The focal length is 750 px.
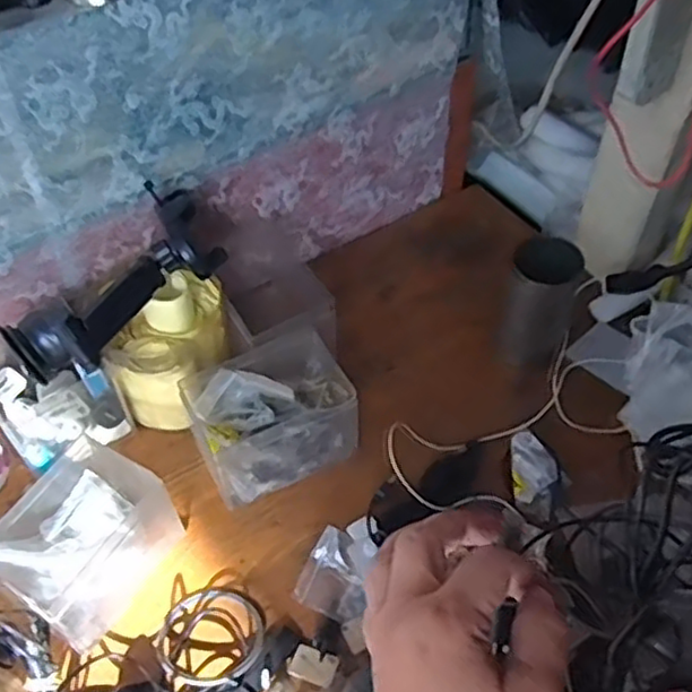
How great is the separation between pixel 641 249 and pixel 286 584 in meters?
0.475

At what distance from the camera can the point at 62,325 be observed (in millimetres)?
601

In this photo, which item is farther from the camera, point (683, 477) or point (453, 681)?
point (683, 477)

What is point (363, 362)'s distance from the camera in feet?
2.515

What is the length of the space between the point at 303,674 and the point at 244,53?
521 mm

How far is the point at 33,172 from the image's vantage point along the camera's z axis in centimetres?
62.4

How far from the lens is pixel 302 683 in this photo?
22.17 inches

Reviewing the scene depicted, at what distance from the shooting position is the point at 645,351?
653mm

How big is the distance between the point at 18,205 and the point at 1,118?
0.239 ft

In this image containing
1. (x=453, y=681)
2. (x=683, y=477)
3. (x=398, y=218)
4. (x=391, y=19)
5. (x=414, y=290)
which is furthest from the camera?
(x=398, y=218)

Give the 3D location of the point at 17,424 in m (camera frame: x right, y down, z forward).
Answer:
(-0.298, 0.071, 0.661)

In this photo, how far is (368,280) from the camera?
0.848 metres

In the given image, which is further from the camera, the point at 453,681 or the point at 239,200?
the point at 239,200

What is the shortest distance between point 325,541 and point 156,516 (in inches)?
5.94

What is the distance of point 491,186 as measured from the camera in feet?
3.290

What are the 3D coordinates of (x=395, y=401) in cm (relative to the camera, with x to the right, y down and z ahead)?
(4.7, 5.6, 73.7)

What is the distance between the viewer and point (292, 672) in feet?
1.860

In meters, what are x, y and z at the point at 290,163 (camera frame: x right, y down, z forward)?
(-0.057, -0.180, 0.772)

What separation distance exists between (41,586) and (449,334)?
1.480 ft

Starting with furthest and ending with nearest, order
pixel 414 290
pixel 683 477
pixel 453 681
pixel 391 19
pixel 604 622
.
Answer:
pixel 414 290, pixel 391 19, pixel 683 477, pixel 604 622, pixel 453 681

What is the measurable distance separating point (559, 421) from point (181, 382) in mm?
353

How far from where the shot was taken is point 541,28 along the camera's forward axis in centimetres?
117.7

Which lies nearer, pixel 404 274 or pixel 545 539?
pixel 545 539
